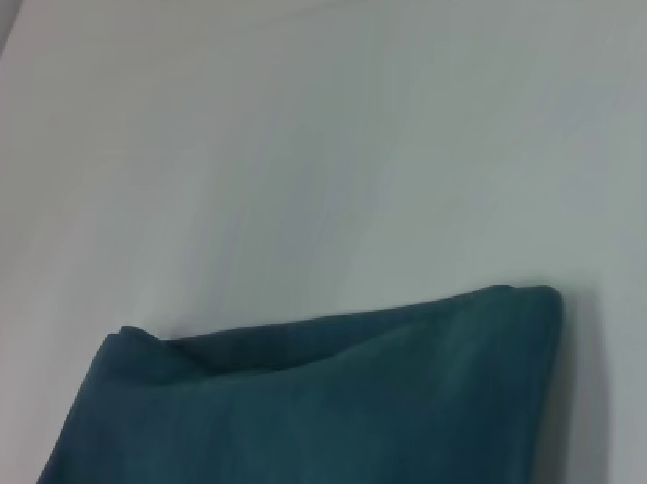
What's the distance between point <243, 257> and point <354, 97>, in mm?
101 mm
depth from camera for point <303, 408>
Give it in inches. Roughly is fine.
14 in
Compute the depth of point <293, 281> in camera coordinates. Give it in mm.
462 mm
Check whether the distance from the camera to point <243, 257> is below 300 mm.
Nope
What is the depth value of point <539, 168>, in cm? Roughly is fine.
38 cm
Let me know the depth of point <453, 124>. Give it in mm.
430 mm
